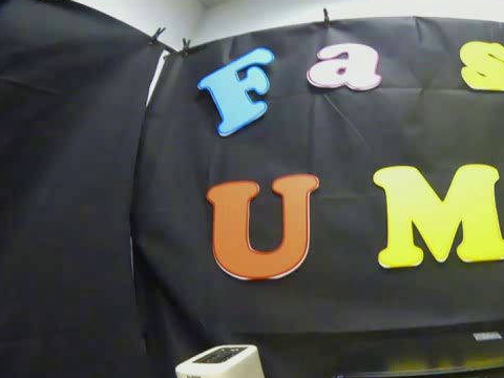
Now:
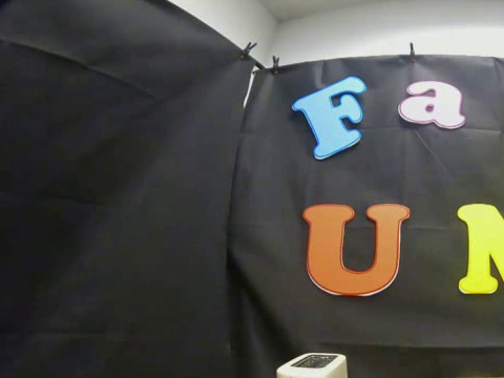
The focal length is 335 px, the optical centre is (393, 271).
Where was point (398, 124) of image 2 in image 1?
[307, 90]
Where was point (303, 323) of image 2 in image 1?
[215, 314]
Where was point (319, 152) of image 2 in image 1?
[224, 129]
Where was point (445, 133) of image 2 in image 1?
[359, 95]
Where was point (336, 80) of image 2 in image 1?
[244, 53]
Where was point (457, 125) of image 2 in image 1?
[372, 85]
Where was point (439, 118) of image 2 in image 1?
[351, 80]
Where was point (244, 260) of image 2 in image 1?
[152, 252]
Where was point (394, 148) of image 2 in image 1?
[302, 116]
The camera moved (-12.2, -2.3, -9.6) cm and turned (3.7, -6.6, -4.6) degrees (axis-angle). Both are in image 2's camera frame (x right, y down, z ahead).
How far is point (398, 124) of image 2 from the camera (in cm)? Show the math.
Same point in image 1: (307, 90)
Lens distortion: too large to triangulate
Depth ~ 97.1 cm
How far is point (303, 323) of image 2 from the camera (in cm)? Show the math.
Same point in image 1: (215, 314)
Lens distortion: too large to triangulate
Depth ~ 89.7 cm
